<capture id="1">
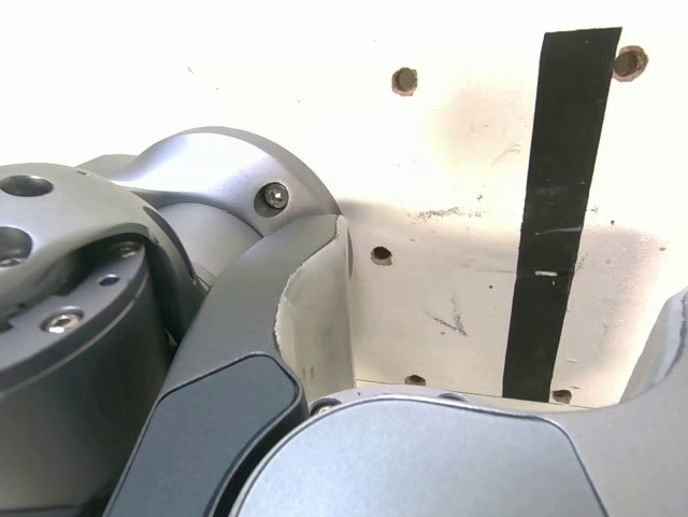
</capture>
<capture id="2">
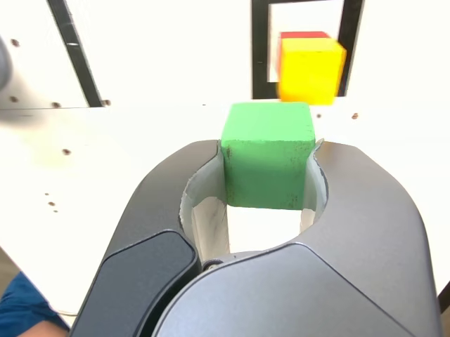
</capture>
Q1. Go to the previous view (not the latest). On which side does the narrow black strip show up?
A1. right

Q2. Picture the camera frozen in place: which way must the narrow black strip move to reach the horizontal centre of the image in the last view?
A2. right

